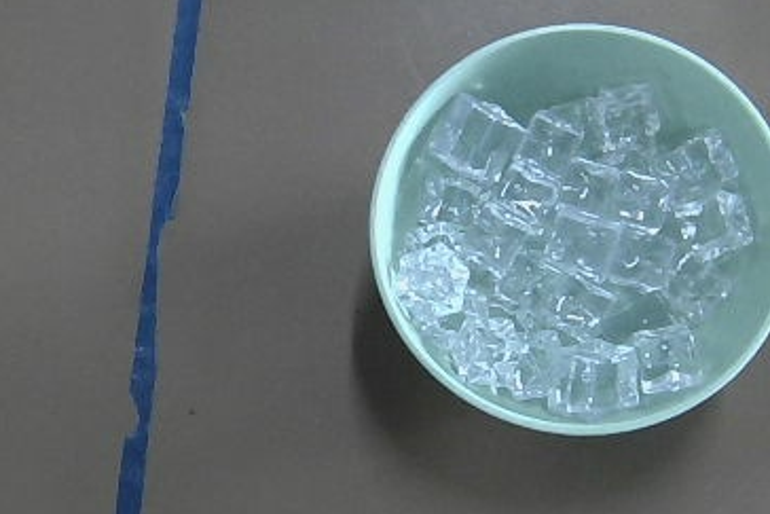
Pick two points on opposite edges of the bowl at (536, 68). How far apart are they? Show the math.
Actual size ≈ 13.8 cm
Edge pixels: (583, 24), (583, 434)
Size in pixels = 434 - 24 = 410 px
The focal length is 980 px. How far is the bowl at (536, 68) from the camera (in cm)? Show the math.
Distance = focal length * actual size / size in pixels = 980 * 13.8 / 410 = 33.0 cm
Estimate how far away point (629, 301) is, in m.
0.34
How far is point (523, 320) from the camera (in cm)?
33.7
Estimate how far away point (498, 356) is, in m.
0.33
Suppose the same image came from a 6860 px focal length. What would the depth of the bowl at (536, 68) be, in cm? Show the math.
Distance = focal length * actual size / size in pixels = 6860 * 13.8 / 410 = 230.9 cm
